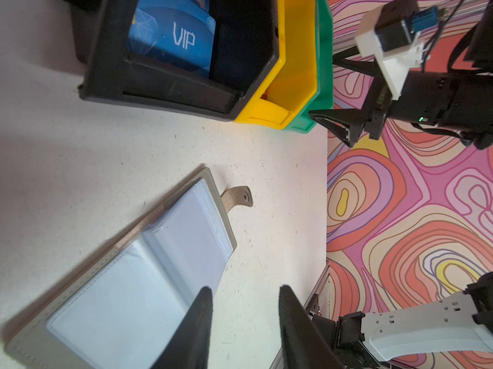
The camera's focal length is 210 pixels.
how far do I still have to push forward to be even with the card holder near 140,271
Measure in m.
Roughly 0.042 m.
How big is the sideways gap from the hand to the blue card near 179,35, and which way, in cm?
That's 4.7 cm left.
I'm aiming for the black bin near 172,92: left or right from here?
Going by the photo, left.
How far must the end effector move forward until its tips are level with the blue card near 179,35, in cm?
About 12.1 cm along the axis.
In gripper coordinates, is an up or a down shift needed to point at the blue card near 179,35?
It's up.
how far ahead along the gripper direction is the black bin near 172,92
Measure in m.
Approximately 0.078 m.
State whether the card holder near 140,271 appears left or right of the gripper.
Left, that's it.
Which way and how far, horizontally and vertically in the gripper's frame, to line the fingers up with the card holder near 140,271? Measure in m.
You'd move 0.072 m left and 0.029 m down.
